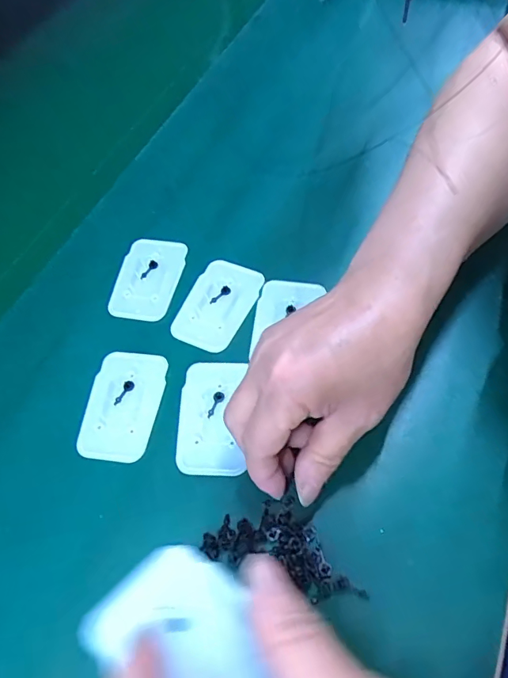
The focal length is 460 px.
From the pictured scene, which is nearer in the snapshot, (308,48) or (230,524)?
(230,524)

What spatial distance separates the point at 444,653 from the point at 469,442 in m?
0.106

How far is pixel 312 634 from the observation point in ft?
0.465

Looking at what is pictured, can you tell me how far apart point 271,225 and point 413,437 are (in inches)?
7.47

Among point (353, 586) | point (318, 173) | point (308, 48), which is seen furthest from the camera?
point (308, 48)

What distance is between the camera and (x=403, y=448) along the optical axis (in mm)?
263

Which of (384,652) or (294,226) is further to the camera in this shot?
(294,226)

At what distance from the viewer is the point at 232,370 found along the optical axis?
0.954 feet

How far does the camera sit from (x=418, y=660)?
21.2 centimetres

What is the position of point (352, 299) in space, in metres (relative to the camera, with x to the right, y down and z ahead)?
(0.047, -0.019, 0.218)

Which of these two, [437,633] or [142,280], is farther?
[142,280]

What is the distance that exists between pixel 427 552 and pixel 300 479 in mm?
76

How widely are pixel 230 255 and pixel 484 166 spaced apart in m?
0.171

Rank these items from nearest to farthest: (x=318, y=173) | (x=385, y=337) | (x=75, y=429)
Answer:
1. (x=385, y=337)
2. (x=75, y=429)
3. (x=318, y=173)

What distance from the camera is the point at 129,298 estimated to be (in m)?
0.324

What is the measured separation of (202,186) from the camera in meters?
0.383

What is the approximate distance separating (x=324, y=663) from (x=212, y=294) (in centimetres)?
23.1

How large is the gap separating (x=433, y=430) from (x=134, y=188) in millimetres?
300

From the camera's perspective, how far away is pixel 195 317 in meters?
0.313

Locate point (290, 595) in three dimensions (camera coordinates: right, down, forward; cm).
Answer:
(1.2, 8.5, 15.2)

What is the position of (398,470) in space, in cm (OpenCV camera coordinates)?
(8.1, 7.4, 25.8)

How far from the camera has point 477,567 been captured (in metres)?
0.228

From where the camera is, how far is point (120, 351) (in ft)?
0.999
